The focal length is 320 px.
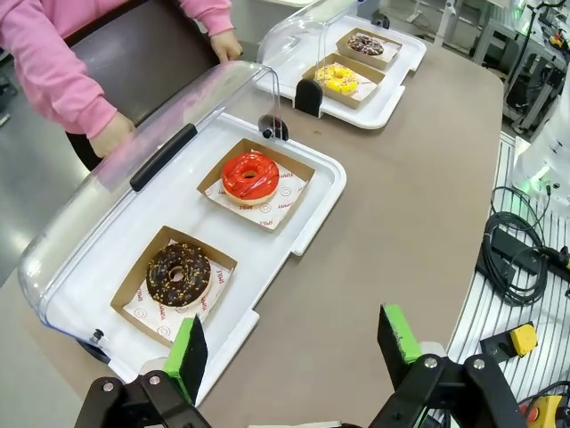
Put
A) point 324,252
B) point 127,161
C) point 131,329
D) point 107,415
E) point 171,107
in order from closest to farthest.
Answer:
point 107,415
point 127,161
point 171,107
point 131,329
point 324,252

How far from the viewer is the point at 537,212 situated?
0.684 meters

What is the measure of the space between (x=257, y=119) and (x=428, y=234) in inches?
13.38

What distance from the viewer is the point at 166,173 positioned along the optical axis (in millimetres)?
536

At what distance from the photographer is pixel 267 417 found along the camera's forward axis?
0.353m

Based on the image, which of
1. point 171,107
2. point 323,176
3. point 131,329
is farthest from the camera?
point 323,176

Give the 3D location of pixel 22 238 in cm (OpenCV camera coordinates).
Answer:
(-153.0, 11.6, 143.6)

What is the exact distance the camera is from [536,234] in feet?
2.102

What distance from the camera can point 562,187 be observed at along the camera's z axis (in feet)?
2.140

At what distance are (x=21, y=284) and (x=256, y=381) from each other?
305mm

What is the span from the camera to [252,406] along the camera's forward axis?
360mm

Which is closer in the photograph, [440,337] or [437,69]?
[440,337]

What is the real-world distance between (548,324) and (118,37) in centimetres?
118.1

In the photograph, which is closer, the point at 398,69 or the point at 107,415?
the point at 107,415

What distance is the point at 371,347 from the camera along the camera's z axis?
15.80 inches

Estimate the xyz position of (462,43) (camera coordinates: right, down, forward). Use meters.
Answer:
(1.699, -1.671, 2.419)

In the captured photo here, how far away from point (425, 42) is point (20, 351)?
1.988m

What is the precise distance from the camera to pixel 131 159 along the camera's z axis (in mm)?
319

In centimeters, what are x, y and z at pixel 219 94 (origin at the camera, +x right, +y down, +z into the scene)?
(-8.0, -15.1, 37.0)

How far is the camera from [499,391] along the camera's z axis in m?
0.072

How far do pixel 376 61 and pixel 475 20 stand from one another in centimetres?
269.3

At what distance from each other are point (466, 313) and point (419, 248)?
0.233 meters

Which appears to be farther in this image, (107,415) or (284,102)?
(284,102)
